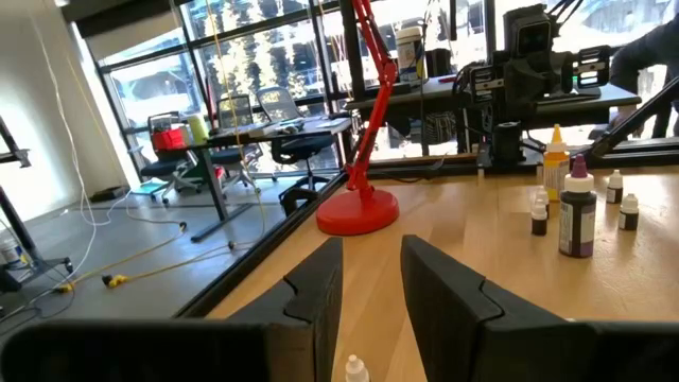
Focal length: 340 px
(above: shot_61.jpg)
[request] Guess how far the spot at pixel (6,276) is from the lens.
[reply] Close to 2.19 m.
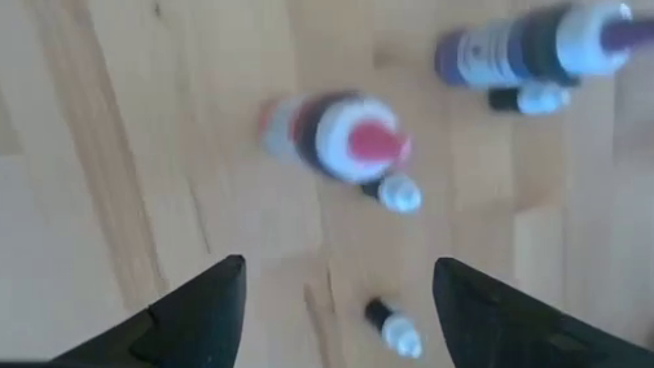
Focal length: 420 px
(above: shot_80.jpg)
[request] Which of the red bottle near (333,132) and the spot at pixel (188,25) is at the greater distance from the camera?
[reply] I'd go with the spot at pixel (188,25).
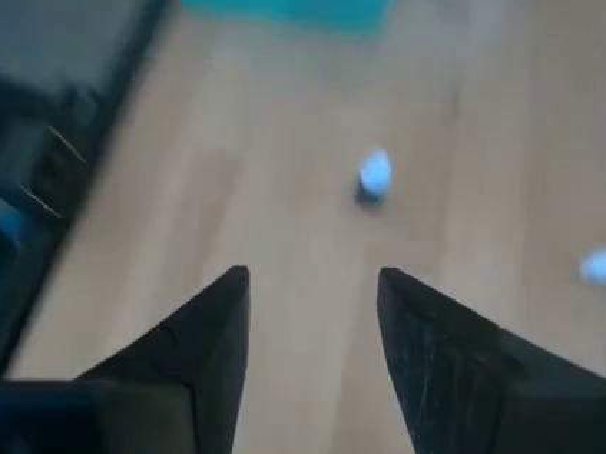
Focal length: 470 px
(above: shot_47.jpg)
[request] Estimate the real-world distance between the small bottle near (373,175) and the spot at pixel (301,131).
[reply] About 0.07 m apart.
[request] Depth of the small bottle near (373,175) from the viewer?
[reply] Approximately 0.28 m.
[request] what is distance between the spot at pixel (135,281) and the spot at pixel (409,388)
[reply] Close to 0.23 m.
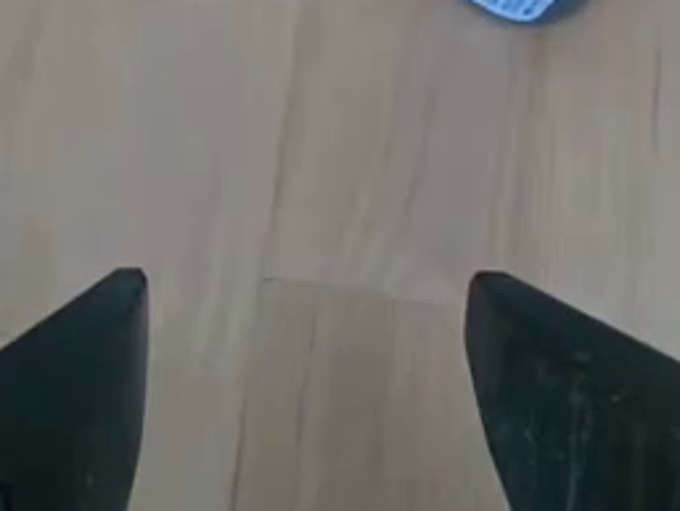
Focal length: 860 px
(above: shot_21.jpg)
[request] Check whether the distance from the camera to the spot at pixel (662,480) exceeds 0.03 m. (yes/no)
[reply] Yes
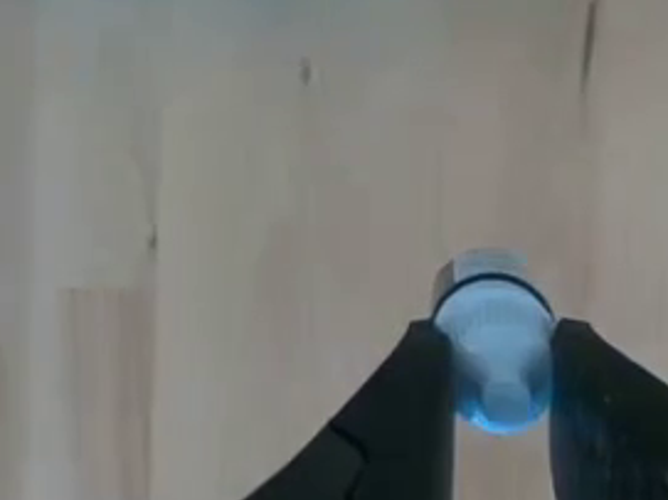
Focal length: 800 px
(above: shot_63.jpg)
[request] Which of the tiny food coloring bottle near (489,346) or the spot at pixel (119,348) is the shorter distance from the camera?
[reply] The tiny food coloring bottle near (489,346), I think.
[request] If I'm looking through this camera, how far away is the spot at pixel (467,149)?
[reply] About 0.24 m.
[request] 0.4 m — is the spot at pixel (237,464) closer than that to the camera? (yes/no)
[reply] Yes
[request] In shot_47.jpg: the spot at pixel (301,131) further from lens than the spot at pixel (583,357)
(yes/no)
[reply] Yes
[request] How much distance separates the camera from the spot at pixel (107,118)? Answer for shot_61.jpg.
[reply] Estimated at 3.89 m.
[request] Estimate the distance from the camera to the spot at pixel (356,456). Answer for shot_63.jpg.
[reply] Estimated at 0.07 m.
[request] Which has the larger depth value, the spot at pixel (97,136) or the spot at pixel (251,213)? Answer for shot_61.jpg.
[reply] The spot at pixel (97,136) is further away.
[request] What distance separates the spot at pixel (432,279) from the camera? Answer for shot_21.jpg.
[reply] That's 0.15 m.
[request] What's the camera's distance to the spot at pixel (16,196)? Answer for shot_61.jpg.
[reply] About 3.42 m.
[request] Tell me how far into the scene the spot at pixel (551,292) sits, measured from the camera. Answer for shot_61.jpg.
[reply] Roughly 0.36 m from the viewpoint.
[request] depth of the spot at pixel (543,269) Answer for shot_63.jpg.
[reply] About 0.24 m from the camera.
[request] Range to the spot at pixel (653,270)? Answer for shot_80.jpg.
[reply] 0.37 m.
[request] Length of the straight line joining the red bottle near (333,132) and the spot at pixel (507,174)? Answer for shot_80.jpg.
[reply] About 0.19 m apart.
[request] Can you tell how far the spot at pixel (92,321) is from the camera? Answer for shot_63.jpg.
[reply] Estimated at 0.28 m.
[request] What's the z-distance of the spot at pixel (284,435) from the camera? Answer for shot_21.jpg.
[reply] About 0.14 m.
